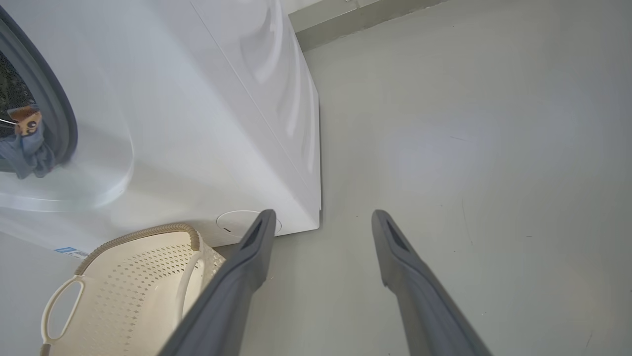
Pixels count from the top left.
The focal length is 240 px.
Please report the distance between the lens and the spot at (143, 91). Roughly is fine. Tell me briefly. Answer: 200 mm, roughly.
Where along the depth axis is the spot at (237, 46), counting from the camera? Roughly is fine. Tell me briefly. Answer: The spot at (237, 46) sits about 265 mm away.
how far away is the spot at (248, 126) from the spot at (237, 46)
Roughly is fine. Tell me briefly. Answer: 93 mm or so.
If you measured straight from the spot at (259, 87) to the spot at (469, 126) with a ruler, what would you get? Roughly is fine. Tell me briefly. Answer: It comes to 387 mm.
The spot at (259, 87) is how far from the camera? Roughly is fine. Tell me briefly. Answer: 301 mm, roughly.
